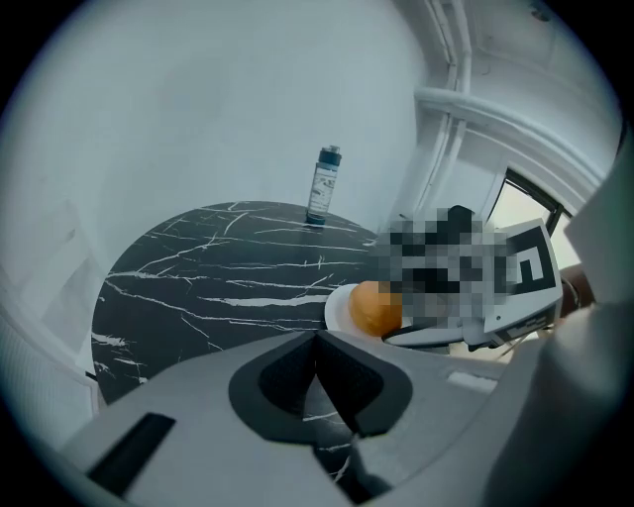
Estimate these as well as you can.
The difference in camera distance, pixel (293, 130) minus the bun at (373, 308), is seventeen inches.
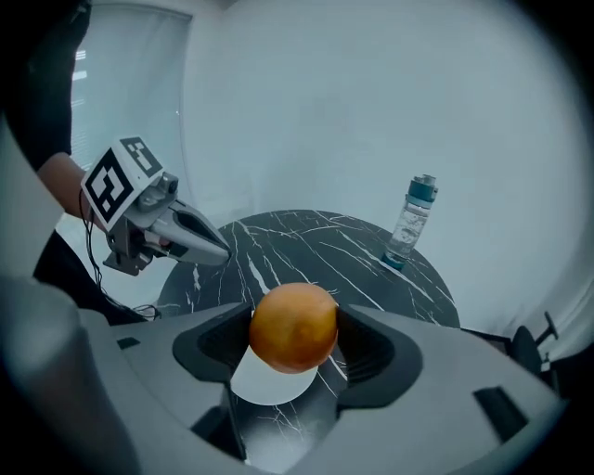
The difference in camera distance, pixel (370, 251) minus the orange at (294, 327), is fourteen inches.
